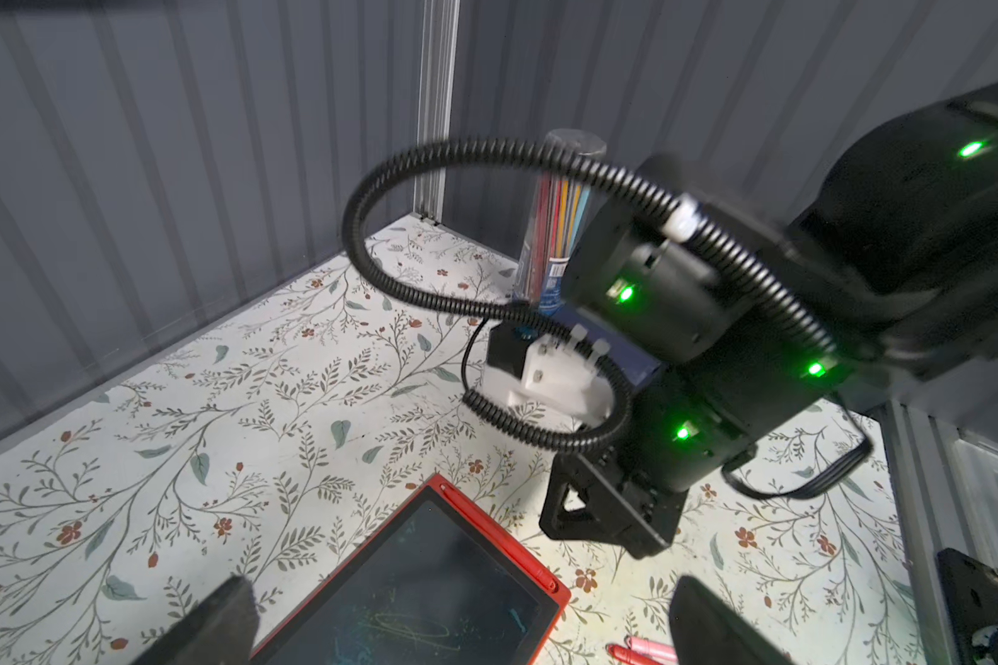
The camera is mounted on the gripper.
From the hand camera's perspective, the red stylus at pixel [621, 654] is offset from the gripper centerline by 22.7 cm down.
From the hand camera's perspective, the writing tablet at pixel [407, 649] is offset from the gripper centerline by 21.0 cm down.
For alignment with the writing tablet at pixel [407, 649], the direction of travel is left.
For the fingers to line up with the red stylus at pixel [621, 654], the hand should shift 11.6 cm to the right.
